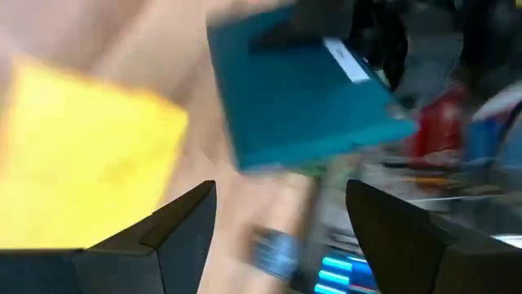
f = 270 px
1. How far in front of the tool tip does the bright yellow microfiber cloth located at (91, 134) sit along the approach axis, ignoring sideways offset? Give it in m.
0.116 m
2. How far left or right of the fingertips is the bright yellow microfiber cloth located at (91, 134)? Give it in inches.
Left 6.0 in
